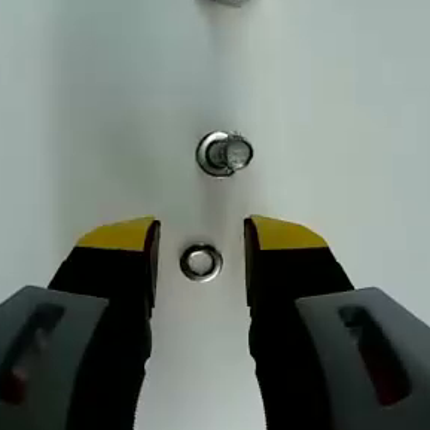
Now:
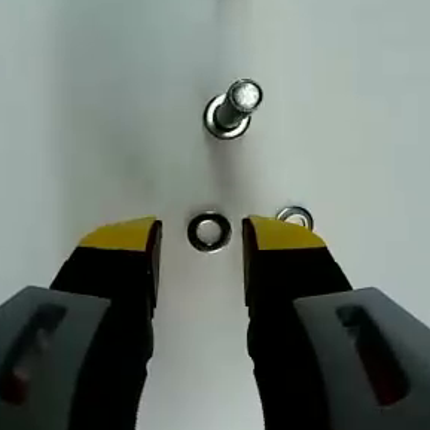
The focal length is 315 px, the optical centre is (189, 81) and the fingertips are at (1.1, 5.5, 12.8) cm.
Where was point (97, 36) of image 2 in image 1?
[91, 61]
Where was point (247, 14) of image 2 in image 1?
[243, 44]
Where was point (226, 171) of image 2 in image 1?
[218, 204]
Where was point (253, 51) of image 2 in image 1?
[250, 81]
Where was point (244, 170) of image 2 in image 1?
[238, 196]
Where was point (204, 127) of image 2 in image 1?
[196, 162]
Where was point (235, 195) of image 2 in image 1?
[227, 227]
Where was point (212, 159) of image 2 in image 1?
[204, 193]
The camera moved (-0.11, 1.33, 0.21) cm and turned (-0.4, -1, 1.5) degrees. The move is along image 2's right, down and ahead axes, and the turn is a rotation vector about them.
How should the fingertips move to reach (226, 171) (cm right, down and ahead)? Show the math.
In image 1: (218, 204)
Lens distortion: too large to triangulate
Estimated depth ≈ 13.7 cm
Right of the camera ≈ 1.7 cm
Down from the camera ≈ 4.1 cm
From the fingertips = (right, down, depth) − fingertips = (1.7, 4.1, 13.7) − (1.1, 5.5, 12.8) = (0.6, -1.4, 0.9) cm
Would closing now pinch that exact spot? maybe
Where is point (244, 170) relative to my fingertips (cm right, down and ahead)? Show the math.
In image 1: (238, 196)
Lens distortion: too large to triangulate
Estimated depth ≈ 13.7 cm
Right of the camera ≈ 2.5 cm
Down from the camera ≈ 4.1 cm
From the fingertips = (right, down, depth) − fingertips = (2.5, 4.1, 13.7) − (1.1, 5.5, 12.8) = (1.4, -1.4, 0.9) cm
Would closing now pinch that exact spot? maybe
